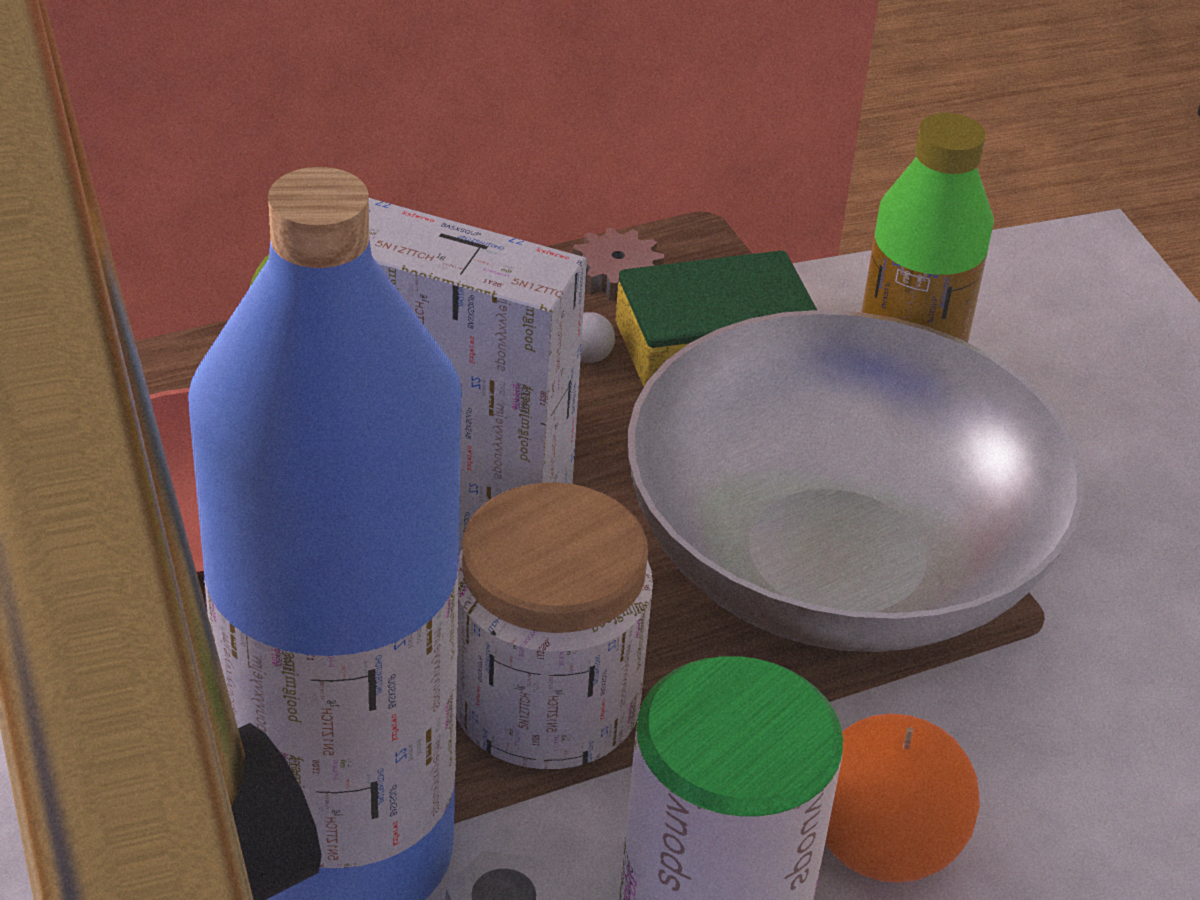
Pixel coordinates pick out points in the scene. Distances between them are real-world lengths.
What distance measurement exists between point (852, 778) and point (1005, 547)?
0.187 m

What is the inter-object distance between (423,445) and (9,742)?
26.6cm

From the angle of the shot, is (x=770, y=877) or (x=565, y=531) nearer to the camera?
(x=770, y=877)

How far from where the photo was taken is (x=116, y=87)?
53.27 inches

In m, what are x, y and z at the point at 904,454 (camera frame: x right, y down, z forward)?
(0.144, 0.002, 1.039)

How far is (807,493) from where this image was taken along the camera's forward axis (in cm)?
103.0

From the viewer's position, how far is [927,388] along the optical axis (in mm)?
1039

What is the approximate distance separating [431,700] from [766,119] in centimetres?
84.2

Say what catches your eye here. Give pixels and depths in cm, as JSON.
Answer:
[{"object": "bowl", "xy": [853, 478], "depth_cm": 103.7}]

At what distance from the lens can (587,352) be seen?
108.3 cm

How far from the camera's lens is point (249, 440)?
68.4cm

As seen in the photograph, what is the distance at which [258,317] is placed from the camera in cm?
67.8

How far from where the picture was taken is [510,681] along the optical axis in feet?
2.839

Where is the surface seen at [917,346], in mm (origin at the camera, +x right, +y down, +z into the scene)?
(149, -49, 1035)

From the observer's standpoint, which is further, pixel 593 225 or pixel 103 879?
pixel 593 225

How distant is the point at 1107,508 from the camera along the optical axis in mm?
1043

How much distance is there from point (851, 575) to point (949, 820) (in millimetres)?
175

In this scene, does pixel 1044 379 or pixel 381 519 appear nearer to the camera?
pixel 381 519
